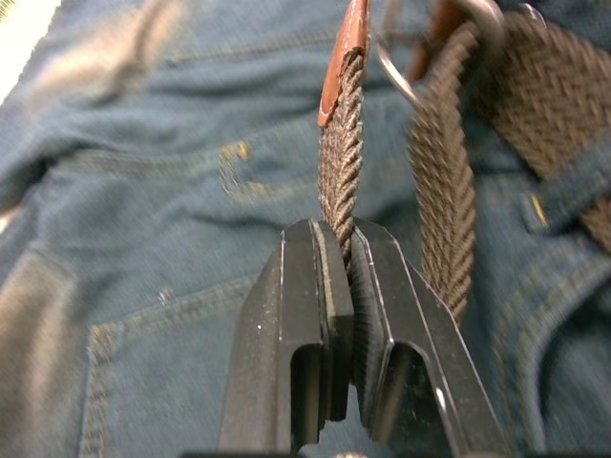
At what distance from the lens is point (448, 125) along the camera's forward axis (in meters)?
0.109

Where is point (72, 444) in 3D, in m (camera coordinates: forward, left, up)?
(0.153, 0.096, -0.090)

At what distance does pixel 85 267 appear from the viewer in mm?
193

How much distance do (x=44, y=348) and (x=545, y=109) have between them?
23.0 cm

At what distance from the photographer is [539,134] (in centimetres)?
12.0

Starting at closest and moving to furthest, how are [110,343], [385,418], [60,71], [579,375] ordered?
[385,418], [579,375], [110,343], [60,71]

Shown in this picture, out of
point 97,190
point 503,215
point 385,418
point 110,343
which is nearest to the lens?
point 385,418

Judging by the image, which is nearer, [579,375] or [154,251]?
[579,375]

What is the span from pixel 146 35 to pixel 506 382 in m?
0.317

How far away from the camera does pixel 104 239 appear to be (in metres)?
0.201

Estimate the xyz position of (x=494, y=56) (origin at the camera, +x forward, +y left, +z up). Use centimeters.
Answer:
(11.4, -5.9, 5.3)

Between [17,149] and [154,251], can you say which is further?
[17,149]

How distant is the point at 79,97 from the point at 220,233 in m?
0.193

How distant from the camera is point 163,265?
183mm

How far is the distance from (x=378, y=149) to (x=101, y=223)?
0.154 m

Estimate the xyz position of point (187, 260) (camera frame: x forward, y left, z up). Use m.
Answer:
(0.178, 0.055, -0.016)

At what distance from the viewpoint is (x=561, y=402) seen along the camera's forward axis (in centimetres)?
9.8

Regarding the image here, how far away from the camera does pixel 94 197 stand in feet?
0.697

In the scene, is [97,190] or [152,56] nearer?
[97,190]

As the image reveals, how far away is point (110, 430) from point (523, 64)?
0.204 meters

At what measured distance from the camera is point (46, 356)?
0.174m

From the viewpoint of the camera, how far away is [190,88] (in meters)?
0.231

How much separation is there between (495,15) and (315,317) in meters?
0.103
